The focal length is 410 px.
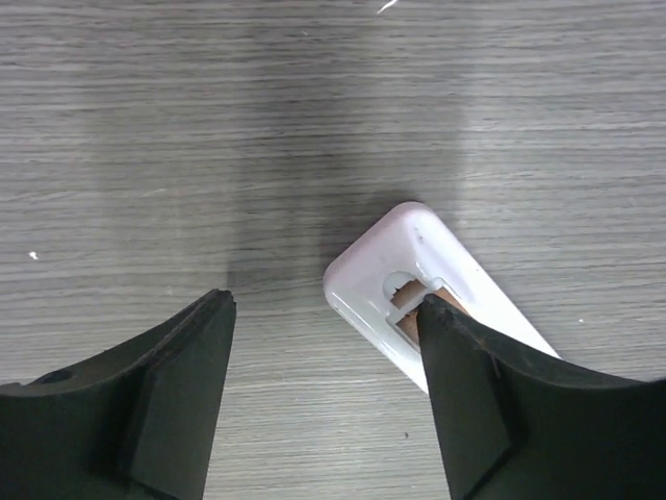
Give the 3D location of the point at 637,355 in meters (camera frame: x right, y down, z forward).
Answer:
(0.137, 0.047, 0.182)

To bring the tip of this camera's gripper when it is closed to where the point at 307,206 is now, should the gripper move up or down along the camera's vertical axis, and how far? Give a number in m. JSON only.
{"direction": "up", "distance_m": 0.035}

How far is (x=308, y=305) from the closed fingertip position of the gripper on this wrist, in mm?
16

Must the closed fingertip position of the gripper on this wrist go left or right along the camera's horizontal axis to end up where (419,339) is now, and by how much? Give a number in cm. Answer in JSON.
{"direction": "right", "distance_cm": 3.3}

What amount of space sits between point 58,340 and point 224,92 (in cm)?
11.9

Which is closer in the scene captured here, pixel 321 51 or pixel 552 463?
pixel 552 463

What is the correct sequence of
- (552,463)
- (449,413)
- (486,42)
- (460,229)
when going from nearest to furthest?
(552,463) < (449,413) < (486,42) < (460,229)

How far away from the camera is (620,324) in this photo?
17.5 centimetres

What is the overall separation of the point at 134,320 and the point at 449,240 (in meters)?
0.124

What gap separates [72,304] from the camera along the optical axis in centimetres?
15.7

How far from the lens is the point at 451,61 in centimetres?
13.3

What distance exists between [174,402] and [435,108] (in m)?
0.118

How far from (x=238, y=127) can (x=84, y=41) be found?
5.2 cm

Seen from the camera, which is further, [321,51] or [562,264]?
[562,264]

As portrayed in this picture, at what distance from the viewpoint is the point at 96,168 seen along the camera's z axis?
139mm

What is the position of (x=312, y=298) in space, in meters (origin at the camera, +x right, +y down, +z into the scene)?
(-0.008, 0.018, 0.162)

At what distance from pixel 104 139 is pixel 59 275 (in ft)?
0.185

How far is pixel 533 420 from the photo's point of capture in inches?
2.59

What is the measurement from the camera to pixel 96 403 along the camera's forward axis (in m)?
0.062

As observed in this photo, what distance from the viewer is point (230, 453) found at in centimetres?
19.0

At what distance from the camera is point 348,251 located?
143 mm

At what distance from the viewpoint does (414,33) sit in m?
0.129

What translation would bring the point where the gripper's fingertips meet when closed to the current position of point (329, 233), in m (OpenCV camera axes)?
(0.002, -0.025, 0.003)

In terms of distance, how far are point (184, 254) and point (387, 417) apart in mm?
115

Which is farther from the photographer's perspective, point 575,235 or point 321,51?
point 575,235

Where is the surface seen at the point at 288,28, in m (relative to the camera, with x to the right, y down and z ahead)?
(-0.014, -0.070, 0.126)

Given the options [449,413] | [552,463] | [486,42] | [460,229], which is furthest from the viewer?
[460,229]
